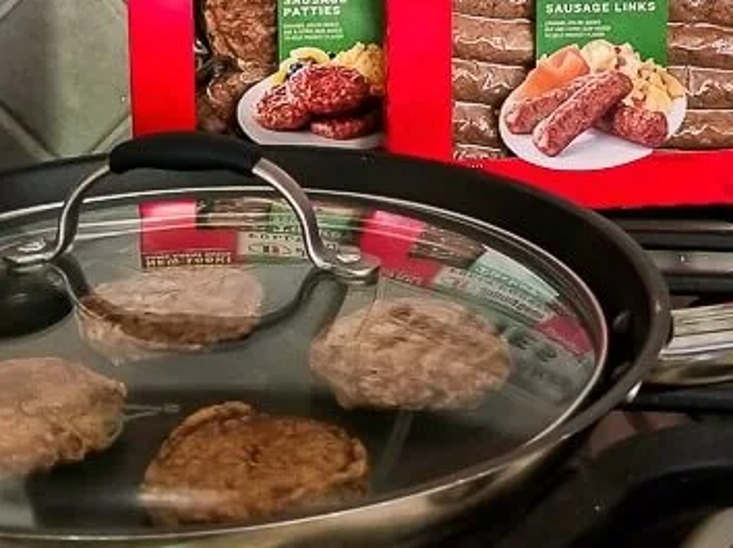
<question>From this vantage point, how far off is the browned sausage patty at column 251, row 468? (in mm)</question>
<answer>Depth: 681 mm.</answer>
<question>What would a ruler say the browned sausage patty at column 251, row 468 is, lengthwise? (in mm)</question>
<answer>I make the browned sausage patty at column 251, row 468 about 71 mm.</answer>
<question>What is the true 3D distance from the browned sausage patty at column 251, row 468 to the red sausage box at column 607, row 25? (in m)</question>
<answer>Estimated: 0.328 m.</answer>
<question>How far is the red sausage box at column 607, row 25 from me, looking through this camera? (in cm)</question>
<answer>I'd estimate 94.7 cm.</answer>
